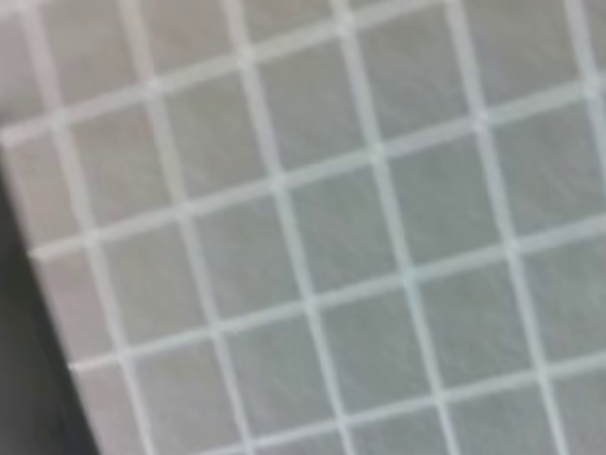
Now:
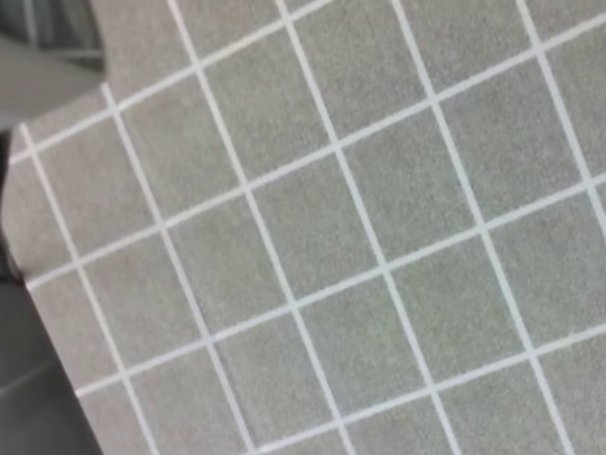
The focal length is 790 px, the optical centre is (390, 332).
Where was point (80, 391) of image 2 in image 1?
[38, 251]
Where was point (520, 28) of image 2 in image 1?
out of view
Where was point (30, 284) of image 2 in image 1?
out of view
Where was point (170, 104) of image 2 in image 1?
out of view
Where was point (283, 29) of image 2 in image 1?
out of view
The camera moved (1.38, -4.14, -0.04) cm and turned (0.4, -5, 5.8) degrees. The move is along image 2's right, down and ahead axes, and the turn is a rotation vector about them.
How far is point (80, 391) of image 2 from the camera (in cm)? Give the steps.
Same point in image 1: (38, 251)
Lens distortion: small
Without the rotation = (38, 251) rotated by (-0.4, 5, -5.8) degrees = (112, 291)
Parallax in y = 291 - 391 = -100 px
Pixels from centre = 291 - 332 = -41 px
Depth = (focal length * move down - pixels from centre * move ahead) / parallax = (790 * (-4.14) - (-41) * (-0.04)) / (-100) = (-3270.6 - 1.64) / (-100) = -3272.24 / (-100) = 32.7 cm
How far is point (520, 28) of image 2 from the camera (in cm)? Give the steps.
Same point in image 1: out of view, so can't triangulate
Depth by eye ≈ 26.7 cm
